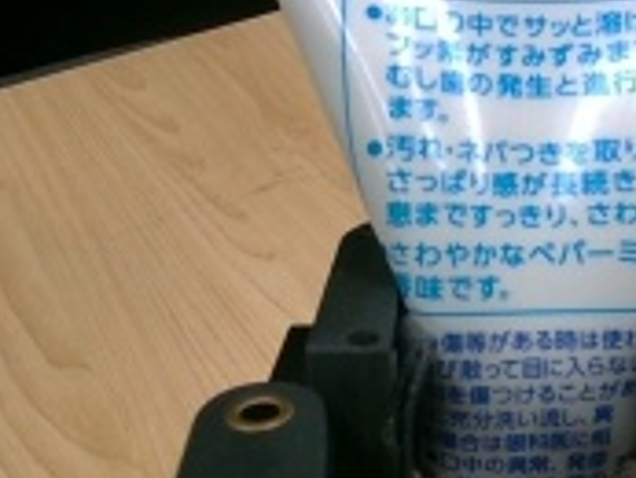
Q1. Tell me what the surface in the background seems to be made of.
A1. Wood or wood-look laminate

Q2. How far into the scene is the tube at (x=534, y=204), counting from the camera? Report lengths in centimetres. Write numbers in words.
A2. seven centimetres

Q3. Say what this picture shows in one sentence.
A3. A white tube with blue Japanese text stands by the dark jaws of a gripper, above a light wood-grain surface.

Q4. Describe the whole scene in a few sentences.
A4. A pale tube printed with Japanese text in blue fills the right side of the view, partly cut off by the edge. Dark gripper parts, one with a brass-coloured ring around a hole, are at the bottom next to it. Behind them is a light wood-grain surface, with a black area in the top left corner.

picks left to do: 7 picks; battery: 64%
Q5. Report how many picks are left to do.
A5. There are 7 picks left to do.

